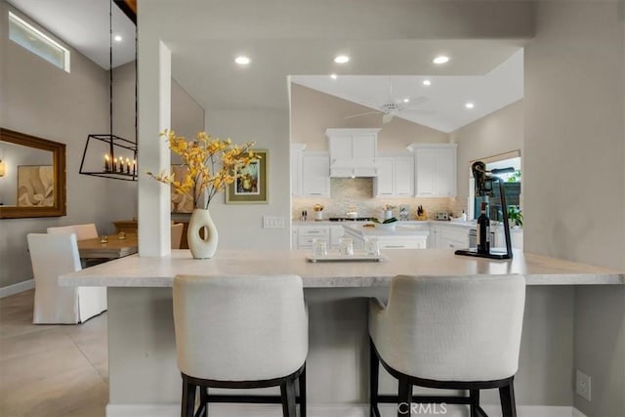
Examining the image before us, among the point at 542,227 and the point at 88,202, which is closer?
the point at 542,227

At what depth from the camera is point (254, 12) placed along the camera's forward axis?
6.43 feet

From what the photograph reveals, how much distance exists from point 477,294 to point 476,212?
5847 millimetres

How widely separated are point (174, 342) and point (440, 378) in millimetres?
1323

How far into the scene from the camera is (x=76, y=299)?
3.41m

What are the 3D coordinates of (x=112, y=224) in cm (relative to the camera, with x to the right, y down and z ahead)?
(-377, 29, 650)

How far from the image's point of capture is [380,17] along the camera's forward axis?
1966 millimetres

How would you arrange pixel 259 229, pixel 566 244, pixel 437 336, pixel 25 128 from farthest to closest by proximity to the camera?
pixel 25 128 > pixel 259 229 > pixel 566 244 > pixel 437 336

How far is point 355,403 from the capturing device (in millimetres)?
1836

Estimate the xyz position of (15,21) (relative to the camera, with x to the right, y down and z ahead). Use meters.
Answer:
(-3.95, -2.47, 4.57)

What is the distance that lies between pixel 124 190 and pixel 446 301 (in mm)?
6841

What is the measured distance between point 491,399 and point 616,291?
83cm

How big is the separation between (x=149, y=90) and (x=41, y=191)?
424 cm

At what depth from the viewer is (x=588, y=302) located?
1695mm

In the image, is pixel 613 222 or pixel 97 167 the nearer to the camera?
pixel 613 222

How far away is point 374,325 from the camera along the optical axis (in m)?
1.55

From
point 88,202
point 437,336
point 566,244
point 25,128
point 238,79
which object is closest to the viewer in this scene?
point 437,336

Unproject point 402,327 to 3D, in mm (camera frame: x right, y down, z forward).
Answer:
(332, 438, 1266)

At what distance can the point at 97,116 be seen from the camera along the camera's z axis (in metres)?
6.23

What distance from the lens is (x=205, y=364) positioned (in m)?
1.26

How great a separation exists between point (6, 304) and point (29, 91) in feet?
9.28

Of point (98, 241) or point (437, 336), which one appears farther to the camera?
point (98, 241)

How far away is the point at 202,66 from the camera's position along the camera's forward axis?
2371 millimetres
